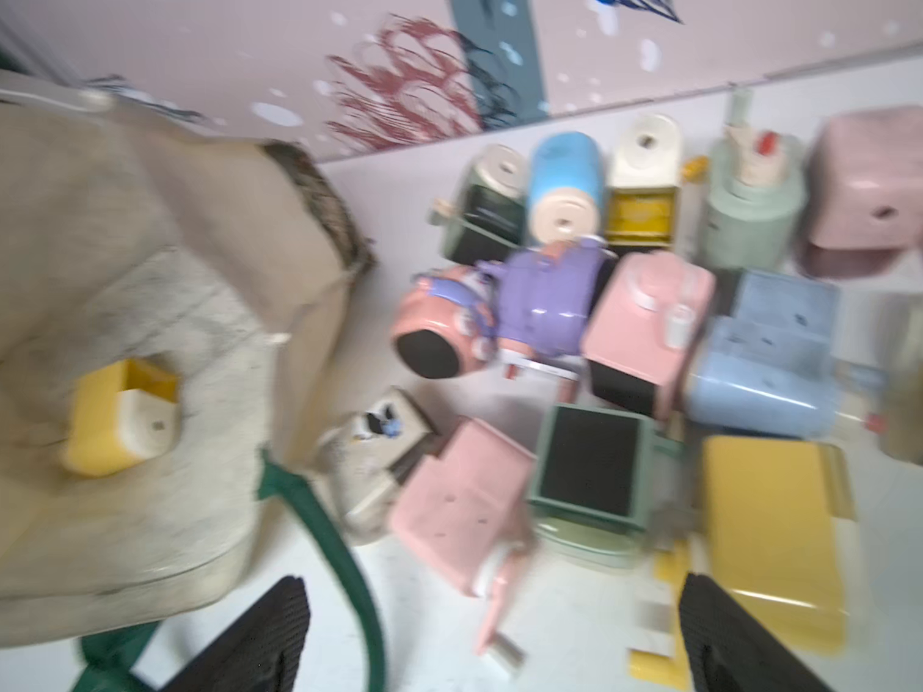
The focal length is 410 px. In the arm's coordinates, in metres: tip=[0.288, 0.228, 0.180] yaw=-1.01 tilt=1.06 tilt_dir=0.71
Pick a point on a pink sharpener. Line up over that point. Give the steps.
Pink sharpener: pixel (459, 517)
Going straight down, the gripper lands at: (575, 629)
Error right in the image ≈ -0.053 m
Error up in the image ≈ 0.047 m
Image right, in the arm's axes = (cos(yaw), sin(yaw)) = (cos(-1.01), sin(-1.01)) = (0.532, -0.847)
Image up, in the arm's axes = (-sin(yaw), cos(yaw)) = (0.847, 0.532)
Move = error right × image right + error up × image up = -0.053 × (0.532, -0.847) + 0.047 × (0.847, 0.532) = (0.012, 0.070) m
New position = tip + move = (0.288, 0.228) + (0.012, 0.070) = (0.300, 0.298) m
Length of the move = √(0.012² + 0.070²) = 0.071 m
Lined up before moving (within 0.02 m)? 0.071 ≥ 0.02, so no
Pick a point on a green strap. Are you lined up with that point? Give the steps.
Green strap: pixel (284, 484)
Going straight down, the gripper lands at: (575, 629)
Error right in the image ≈ -0.150 m
Error up in the image ≈ 0.064 m
Image right, in the arm's axes = (cos(yaw), sin(yaw)) = (cos(-1.01), sin(-1.01)) = (0.532, -0.847)
Image up, in the arm's axes = (-sin(yaw), cos(yaw)) = (0.847, 0.532)
Move = error right × image right + error up × image up = -0.150 × (0.532, -0.847) + 0.064 × (0.847, 0.532) = (-0.026, 0.161) m
New position = tip + move = (0.288, 0.228) + (-0.026, 0.161) = (0.262, 0.389) m
Length of the move = √((-0.026)² + 0.161²) = 0.163 m
Lined up (within 0.02 m)? 0.163 ≥ 0.02, so no
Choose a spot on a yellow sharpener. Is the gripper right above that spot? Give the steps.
Yellow sharpener: pixel (125, 413)
Going straight down, the gripper lands at: (575, 629)
Error right in the image ≈ -0.352 m
Error up in the image ≈ 0.142 m
Image right, in the arm's axes = (cos(yaw), sin(yaw)) = (cos(-1.01), sin(-1.01)) = (0.532, -0.847)
Image up, in the arm's axes = (-sin(yaw), cos(yaw)) = (0.847, 0.532)
Move = error right × image right + error up × image up = -0.352 × (0.532, -0.847) + 0.142 × (0.847, 0.532) = (-0.067, 0.374) m
New position = tip + move = (0.288, 0.228) + (-0.067, 0.374) = (0.221, 0.602) m
Length of the move = √((-0.067)² + 0.374²) = 0.380 m
Lined up (within 0.02 m)? 0.380 ≥ 0.02, so no
